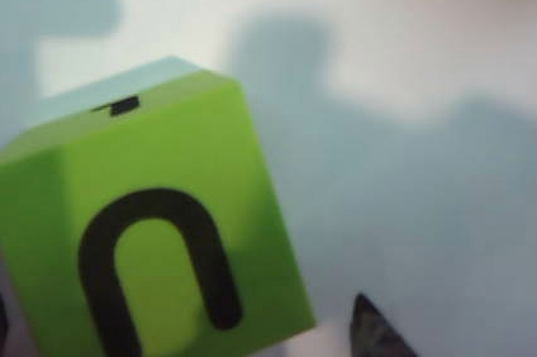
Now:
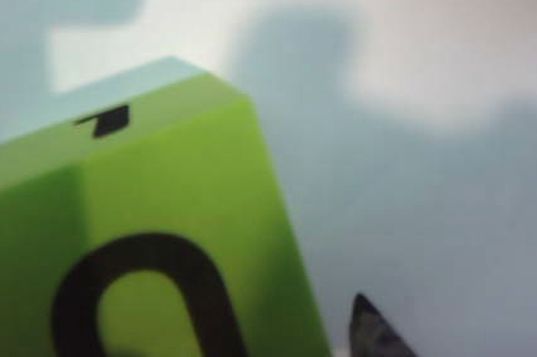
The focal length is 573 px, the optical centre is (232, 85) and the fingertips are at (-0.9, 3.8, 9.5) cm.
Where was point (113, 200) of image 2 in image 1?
[127, 161]
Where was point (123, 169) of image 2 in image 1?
[135, 137]
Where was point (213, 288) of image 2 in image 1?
[209, 234]
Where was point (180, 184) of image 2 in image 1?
[181, 149]
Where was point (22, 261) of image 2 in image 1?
[55, 209]
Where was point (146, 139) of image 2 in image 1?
[152, 114]
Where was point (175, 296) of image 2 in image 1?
[178, 241]
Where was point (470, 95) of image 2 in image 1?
[435, 91]
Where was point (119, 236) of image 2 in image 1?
[133, 189]
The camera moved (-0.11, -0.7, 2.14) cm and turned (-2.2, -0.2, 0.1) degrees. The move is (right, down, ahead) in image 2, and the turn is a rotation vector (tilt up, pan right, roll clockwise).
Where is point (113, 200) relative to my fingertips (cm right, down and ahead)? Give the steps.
Same point in image 1: (127, 161)
Lens distortion: small
Without the rotation = (127, 161) rotated by (2.2, 0.2, -0.1) degrees = (130, 139)
Parallax in y = 139 - 200 = -61 px
Pixels from centre = 139 - 85 = 54 px
Depth = (focal length × move down - pixels from centre × move ahead) / parallax = (573 × (-0.7) - 54 × 2.14) / (-61) = (-401.1 - 115.56) / (-61) = -516.66 / (-61) = 8.5 cm
Right of the camera = (x - centre x) × depth / focal length = (113 - 232) × 8.5 / 573 = -1.8 cm
Down from the camera = (y - centre y) × depth / focal length = (200 - 85) × 8.5 / 573 = 1.7 cm
From the fingertips = (right, down, depth) - fingertips = (-1.8, 1.7, 8.5) - (-0.9, 3.8, 9.5) = (-0.9, -2.1, -1.0) cm
If I closed now, would that point be between the fingertips? no
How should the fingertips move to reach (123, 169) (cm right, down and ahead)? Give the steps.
Same point in image 1: (135, 137)
Lens distortion: small
Without the rotation = (135, 137) rotated by (2.2, 0.2, -0.1) degrees = (137, 115)
Parallax in y = 115 - 169 = -54 px
Pixels from centre = 115 - 85 = 30 px
Depth = (focal length × move down - pixels from centre × move ahead) / parallax = (573 × (-0.7) - 30 × 2.14) / (-54) = (-401.1 - 64.2) / (-54) = -465.3 / (-54) = 8.6 cm
Right of the camera = (x - centre x) × depth / focal length = (123 - 232) × 8.6 / 573 = -1.6 cm
Down from the camera = (y - centre y) × depth / focal length = (169 - 85) × 8.6 / 573 = 1.3 cm
From the fingertips = (right, down, depth) - fingertips = (-1.6, 1.3, 8.6) - (-0.9, 3.8, 9.5) = (-0.7, -2.5, -0.9) cm
If I closed now, would that point be between the fingertips? no
